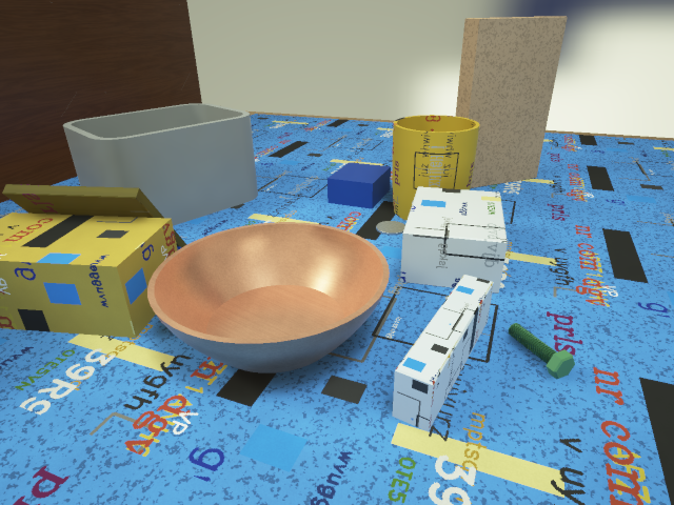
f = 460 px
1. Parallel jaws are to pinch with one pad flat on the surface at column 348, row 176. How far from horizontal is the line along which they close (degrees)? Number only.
88
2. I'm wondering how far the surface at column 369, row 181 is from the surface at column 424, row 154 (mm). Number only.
71
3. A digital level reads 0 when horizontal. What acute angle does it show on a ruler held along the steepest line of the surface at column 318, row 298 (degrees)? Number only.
0
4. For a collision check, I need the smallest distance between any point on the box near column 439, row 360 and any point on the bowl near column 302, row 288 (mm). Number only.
25
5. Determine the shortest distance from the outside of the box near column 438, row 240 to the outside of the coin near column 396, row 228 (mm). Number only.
7
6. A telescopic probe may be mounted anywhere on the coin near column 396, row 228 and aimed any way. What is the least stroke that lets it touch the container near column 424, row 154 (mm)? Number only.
10
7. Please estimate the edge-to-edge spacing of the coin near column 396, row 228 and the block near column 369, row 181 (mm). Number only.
34
